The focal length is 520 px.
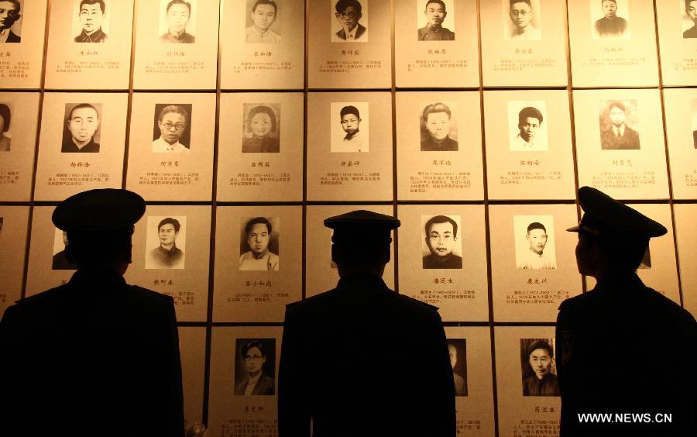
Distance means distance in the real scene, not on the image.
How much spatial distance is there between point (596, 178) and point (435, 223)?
1.01 metres

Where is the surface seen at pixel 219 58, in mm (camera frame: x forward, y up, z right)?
(3260, 1009, -814)

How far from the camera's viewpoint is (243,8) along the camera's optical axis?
3312 mm

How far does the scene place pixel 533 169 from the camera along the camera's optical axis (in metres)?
3.13

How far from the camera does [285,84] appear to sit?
3223mm

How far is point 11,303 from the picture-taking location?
9.82 ft

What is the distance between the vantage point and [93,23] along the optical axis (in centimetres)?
332

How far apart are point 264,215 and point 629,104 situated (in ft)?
7.68

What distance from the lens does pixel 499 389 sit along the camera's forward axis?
2920 mm

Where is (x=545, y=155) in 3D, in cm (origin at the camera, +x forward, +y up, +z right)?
(315, 38, 120)

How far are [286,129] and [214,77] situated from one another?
0.56 m

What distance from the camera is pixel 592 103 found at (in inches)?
126

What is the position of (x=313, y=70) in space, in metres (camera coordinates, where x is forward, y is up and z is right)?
(3.23, 0.93, -0.22)

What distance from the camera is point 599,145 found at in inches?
124

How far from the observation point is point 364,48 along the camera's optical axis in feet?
10.7

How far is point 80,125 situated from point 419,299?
2322mm

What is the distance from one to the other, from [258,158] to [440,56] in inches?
51.4

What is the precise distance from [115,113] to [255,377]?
72.0 inches
